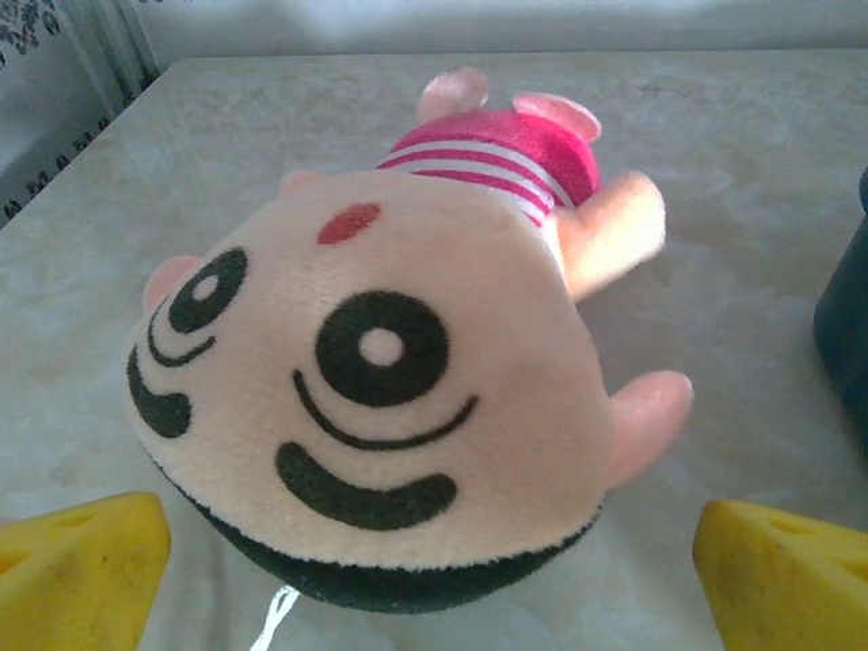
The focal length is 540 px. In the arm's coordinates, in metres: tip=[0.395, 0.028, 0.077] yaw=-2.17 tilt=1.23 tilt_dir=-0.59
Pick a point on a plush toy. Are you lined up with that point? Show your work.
Plush toy: at (380, 366)
Spot straight below the gripper: (429, 524)
Offset right in the image: about -0.008 m
Offset up in the image: about 0.019 m
Image right, in the arm's axes = (cos(yaw), sin(yaw)) = (cos(-2.17), sin(-2.17)) = (-0.564, -0.826)
Image up, in the arm's axes = (-sin(yaw), cos(yaw)) = (0.826, -0.564)
Move = offset right * image right + offset up * image up = -0.008 * (-0.564, -0.826) + 0.019 * (0.826, -0.564) = (0.020, -0.004) m
New position = tip + move = (0.395, 0.028) + (0.020, -0.004) = (0.415, 0.024) m
Distance to move = sqrt(0.020^2 + (-0.004)^2) = 0.02040 m
Lined up (within 0.02 m)? 0.02040 >= 0.02, so no
